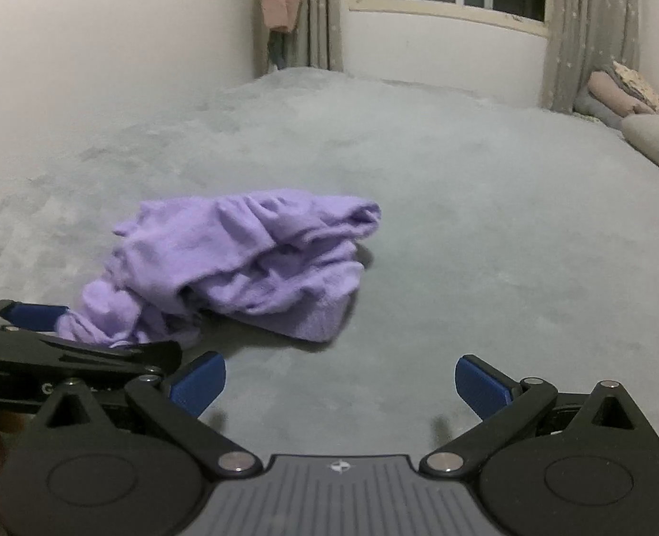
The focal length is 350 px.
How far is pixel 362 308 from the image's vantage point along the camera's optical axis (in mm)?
235

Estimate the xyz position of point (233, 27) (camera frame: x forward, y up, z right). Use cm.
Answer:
(191.5, 159.9, -65.0)

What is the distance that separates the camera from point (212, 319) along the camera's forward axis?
0.224 meters

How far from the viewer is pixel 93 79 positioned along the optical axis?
3.569 ft

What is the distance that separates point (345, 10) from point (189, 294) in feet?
8.590

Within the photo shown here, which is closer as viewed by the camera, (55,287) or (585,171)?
(55,287)

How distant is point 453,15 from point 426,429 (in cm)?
262.3

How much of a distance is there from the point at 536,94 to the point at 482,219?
238.5 cm

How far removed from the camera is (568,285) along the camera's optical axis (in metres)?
0.258

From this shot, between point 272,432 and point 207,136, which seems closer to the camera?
point 272,432

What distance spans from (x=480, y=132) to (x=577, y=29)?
2002 mm

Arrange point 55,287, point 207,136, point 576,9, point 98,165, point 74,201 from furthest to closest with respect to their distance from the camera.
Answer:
point 576,9 → point 207,136 → point 98,165 → point 74,201 → point 55,287

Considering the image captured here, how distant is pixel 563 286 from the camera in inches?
10.16

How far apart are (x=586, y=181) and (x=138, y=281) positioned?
2.117 ft

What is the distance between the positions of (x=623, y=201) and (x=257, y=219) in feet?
1.893

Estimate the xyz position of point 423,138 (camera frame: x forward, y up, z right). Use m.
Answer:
(0.575, 0.224, 0.161)

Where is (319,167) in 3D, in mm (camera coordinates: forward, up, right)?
(442, 127, -13)

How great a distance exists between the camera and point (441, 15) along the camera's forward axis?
1.905m

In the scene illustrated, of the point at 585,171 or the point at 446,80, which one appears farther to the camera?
the point at 446,80

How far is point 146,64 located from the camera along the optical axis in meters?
1.354

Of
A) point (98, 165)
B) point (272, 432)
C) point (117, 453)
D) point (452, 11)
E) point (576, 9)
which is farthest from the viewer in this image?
point (452, 11)

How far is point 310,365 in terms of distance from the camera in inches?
7.77

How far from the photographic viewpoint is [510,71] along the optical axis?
195.2 cm
